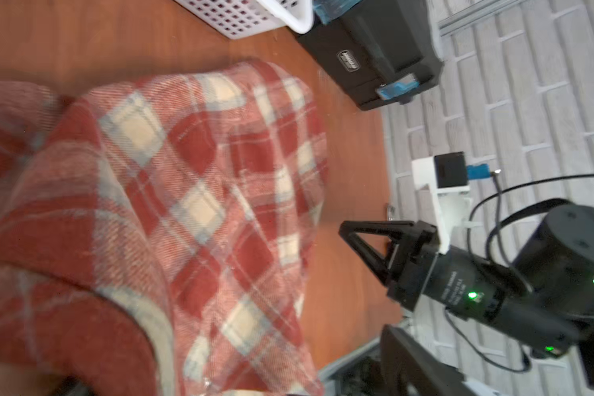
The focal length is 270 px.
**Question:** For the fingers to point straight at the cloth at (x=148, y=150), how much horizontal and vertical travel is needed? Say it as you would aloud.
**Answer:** left nine centimetres; up one centimetre

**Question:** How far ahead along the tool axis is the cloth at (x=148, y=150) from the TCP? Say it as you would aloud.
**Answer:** fourteen centimetres

